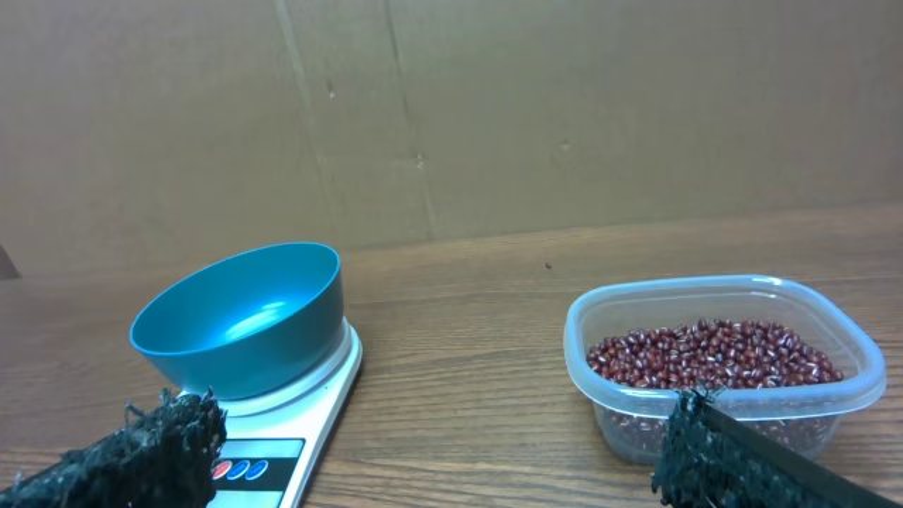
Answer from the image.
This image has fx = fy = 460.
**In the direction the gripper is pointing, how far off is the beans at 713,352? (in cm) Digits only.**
17.7

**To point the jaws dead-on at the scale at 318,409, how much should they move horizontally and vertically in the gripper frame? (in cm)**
10.0 left, 18.3 down

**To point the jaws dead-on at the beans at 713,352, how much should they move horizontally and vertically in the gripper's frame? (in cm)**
17.5 right, 11.5 down

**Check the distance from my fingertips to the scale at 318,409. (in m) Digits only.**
0.285

